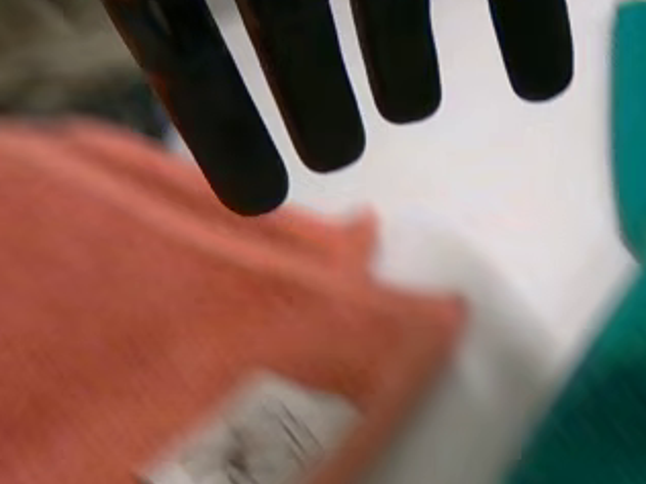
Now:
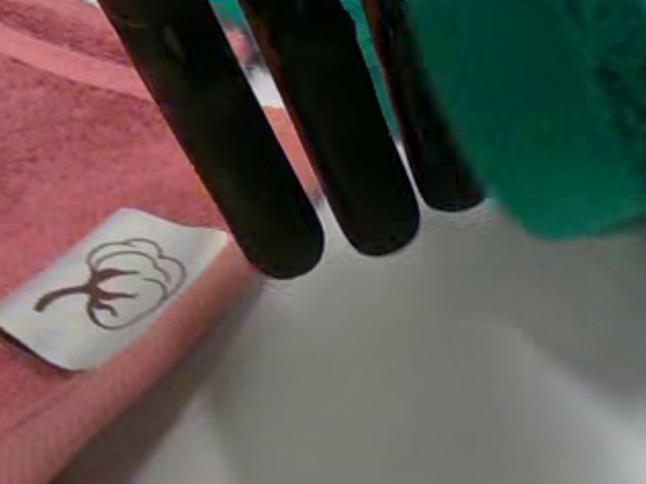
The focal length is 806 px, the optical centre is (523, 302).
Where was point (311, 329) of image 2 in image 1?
out of view
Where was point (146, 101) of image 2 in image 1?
[287, 276]
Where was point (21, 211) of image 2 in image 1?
[174, 374]
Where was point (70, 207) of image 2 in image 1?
[217, 372]
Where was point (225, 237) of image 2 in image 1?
[353, 409]
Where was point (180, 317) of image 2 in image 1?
out of view
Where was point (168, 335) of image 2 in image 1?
out of view
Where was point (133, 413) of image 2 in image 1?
out of view
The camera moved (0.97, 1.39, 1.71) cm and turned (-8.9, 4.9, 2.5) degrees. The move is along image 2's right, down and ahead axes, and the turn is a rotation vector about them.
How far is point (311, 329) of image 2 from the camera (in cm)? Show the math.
In image 1: out of view, so can't triangulate
Depth by eye ~ 17.7 cm
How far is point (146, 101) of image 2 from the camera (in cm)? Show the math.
In image 1: (287, 276)
Lens distortion: small
Without the rotation = (287, 276) rotated by (8.9, -4.9, -2.5) degrees = (202, 159)
Parallax in y = 159 - 101 = 58 px
Pixels from centre = 159 - 302 = -143 px
Depth = (focal length * move down - pixels from centre * move ahead) / parallax = (806 * 1.39 - (-143) * 1.71) / 58 = (1120.34 - (-244.53)) / 58 = 1364.87 / 58 = 23.5 cm
